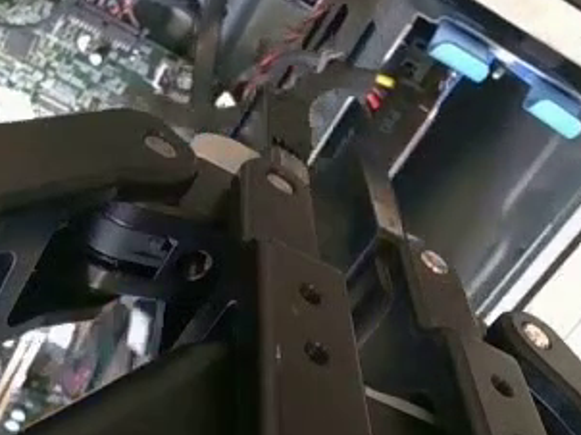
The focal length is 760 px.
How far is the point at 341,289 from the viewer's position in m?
0.097

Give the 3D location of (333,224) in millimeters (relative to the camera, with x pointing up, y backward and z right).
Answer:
(-1, -140, 8)

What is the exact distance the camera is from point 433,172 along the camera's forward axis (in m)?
0.307

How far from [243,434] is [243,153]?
63 mm

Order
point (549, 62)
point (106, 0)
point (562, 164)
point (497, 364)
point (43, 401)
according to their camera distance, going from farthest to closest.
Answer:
1. point (43, 401)
2. point (106, 0)
3. point (562, 164)
4. point (549, 62)
5. point (497, 364)

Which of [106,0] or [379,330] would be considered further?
[106,0]

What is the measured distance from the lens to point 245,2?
33.8 cm

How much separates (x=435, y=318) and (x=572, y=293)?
13.69 inches

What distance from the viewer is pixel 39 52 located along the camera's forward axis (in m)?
0.335

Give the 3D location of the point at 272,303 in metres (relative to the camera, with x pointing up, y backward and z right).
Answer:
(-0.010, -0.087, -0.002)

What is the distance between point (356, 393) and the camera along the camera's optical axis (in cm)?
8.1

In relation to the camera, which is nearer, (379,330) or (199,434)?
(199,434)

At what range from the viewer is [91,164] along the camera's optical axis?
98 millimetres

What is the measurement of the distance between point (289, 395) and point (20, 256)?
37mm

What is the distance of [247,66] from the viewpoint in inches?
13.82

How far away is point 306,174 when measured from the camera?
127 millimetres

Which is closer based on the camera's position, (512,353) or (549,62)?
(512,353)

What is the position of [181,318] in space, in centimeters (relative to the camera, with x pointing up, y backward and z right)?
(-1.5, -11.1, -1.6)

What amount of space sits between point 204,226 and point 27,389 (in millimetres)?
354

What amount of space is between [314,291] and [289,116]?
0.189ft

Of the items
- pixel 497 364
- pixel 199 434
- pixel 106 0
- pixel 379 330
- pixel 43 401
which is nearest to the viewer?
pixel 199 434

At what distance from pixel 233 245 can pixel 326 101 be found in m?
0.145

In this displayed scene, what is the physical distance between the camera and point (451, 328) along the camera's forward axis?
10.7cm
